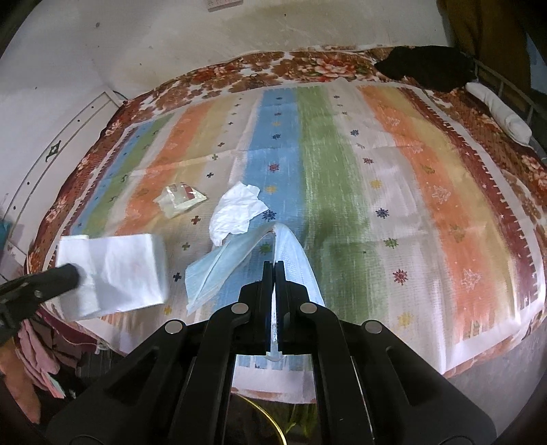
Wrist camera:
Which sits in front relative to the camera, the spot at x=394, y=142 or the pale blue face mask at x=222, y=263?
the pale blue face mask at x=222, y=263
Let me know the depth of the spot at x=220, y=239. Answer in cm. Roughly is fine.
32 cm
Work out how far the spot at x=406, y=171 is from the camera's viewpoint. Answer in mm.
348 mm
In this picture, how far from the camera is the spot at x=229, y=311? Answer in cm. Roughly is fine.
7 cm
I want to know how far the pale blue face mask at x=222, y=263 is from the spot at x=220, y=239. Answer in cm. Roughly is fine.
18 cm
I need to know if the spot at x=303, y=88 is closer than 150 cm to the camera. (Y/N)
Y
